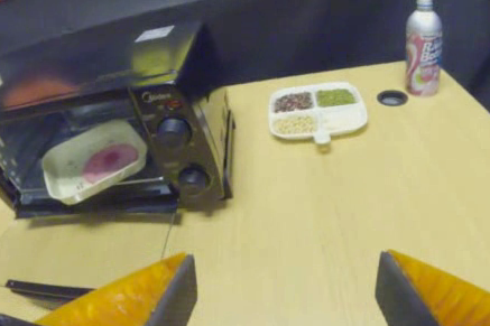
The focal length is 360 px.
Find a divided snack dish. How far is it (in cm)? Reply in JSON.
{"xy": [319, 110], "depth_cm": 59.3}
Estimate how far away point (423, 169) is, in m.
0.45
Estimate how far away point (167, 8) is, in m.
0.74
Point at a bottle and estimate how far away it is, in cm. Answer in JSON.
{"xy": [424, 22], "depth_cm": 55.3}
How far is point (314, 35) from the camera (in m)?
0.79
